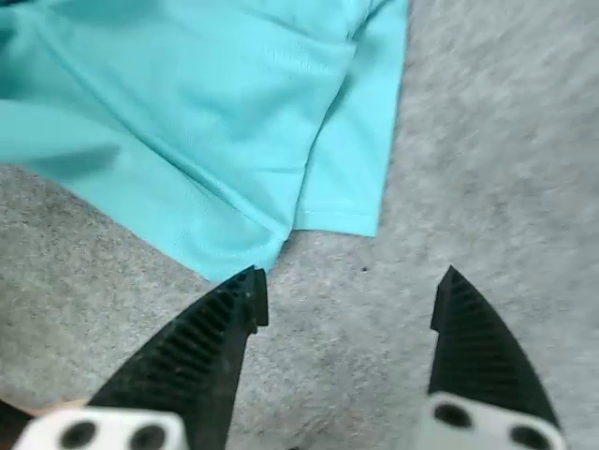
Measured point to point, the spot at (x=161, y=427) and the teal shirt located at (x=197, y=141) are 15.7 cm apart.
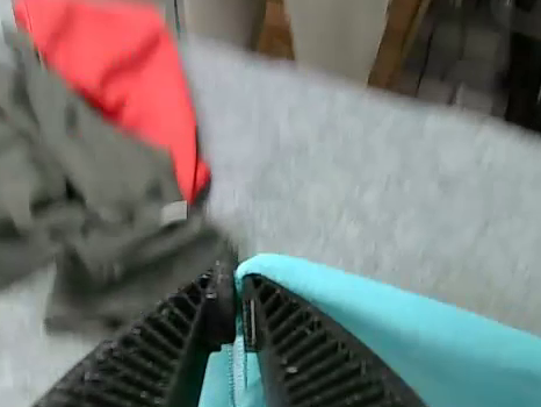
Measured point to point, the red shirt located at (x=120, y=71) and the grey shirt located at (x=28, y=187) are 13.9 cm apart.
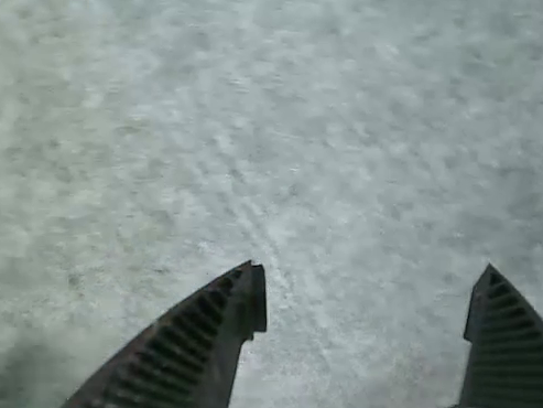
Measured point to point, the spot at (x=108, y=129) and the fuzzy bench located at (x=273, y=105) are 7.9 cm apart.
